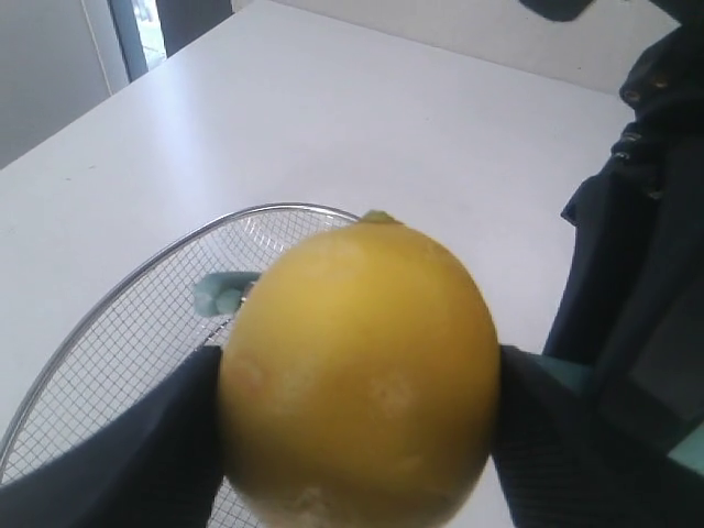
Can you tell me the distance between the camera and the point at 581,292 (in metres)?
0.148

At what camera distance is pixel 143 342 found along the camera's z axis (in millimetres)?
387

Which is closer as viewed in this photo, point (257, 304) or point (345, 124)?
point (257, 304)

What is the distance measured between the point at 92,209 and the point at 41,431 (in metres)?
0.240

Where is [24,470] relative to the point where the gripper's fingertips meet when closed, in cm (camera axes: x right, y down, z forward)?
(-18.5, 9.8, 18.9)

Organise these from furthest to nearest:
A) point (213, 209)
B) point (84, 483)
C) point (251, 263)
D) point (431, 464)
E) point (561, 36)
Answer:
1. point (561, 36)
2. point (213, 209)
3. point (251, 263)
4. point (431, 464)
5. point (84, 483)

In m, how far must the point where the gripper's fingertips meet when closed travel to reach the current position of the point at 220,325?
0.312

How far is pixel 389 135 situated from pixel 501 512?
1.345 feet

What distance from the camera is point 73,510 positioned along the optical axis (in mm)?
61

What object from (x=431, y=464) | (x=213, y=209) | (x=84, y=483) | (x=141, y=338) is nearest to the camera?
(x=84, y=483)

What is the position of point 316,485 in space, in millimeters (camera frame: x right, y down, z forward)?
(-5, 39, 87)

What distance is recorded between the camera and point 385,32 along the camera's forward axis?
81.4 cm

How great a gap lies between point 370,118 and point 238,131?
157 mm

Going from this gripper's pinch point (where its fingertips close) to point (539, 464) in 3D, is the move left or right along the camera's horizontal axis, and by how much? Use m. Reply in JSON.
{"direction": "right", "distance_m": 0.030}

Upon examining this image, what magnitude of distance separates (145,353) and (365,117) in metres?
0.386

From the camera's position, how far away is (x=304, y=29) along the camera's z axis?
80.3 centimetres

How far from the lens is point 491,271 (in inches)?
19.16

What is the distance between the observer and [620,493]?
66 mm

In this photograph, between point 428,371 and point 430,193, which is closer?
point 428,371

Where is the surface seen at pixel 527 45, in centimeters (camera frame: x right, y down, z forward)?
(23.8, -26.1, 73.4)

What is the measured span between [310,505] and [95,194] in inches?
19.83

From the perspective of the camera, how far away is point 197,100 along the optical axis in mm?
650

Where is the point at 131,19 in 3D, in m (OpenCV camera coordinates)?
(-0.431, -0.435, 1.078)

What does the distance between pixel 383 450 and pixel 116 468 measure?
3.9cm

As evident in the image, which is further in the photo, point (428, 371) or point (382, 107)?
point (382, 107)

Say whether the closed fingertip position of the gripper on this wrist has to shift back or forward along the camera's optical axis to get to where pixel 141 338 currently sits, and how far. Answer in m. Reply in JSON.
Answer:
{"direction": "forward", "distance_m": 0.267}

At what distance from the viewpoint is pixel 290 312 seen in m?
0.094
